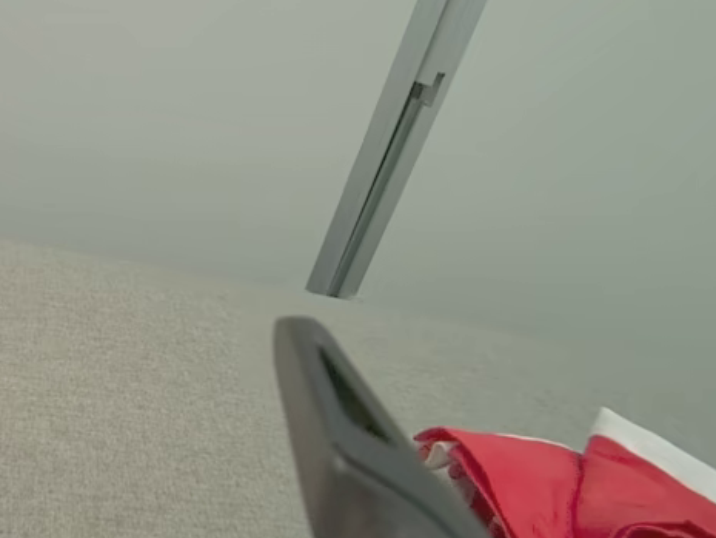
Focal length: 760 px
[request] Tell me if point 123,125 is beyond 100 cm from the camera.
[reply] No
[request] Estimate the distance from the camera to point 408,188.
[reply] Relative to the camera, point 408,188 sits at a depth of 86 cm.
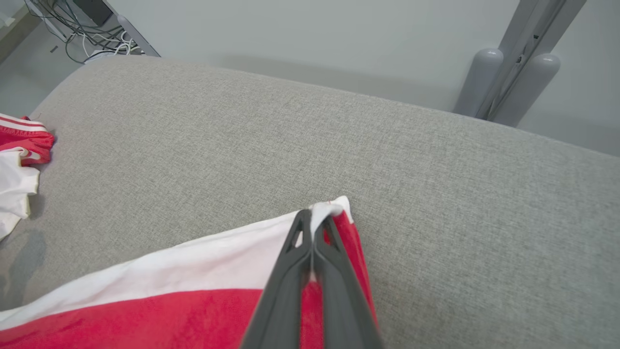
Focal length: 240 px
[request] Tell me if point 500,250 is beyond 20 cm from the camera.
[reply] No
[request] Estimate the distance from the camera to point 167,178.
[reply] Relative to the camera, point 167,178 sits at a depth of 20 cm.
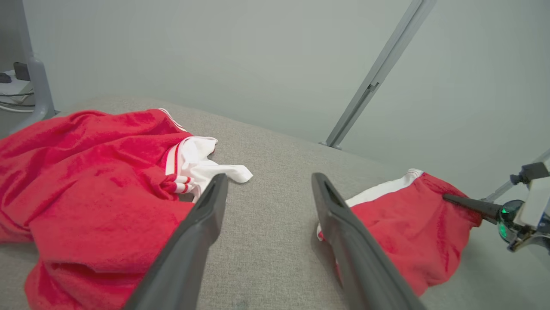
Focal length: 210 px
[request] Tell me if point 478,207 is beyond 14 cm from the camera.
[reply] Yes
[request] Estimate the distance from the camera to point 313,255.
[reply] Relative to the camera, point 313,255 sits at a depth of 24 cm.
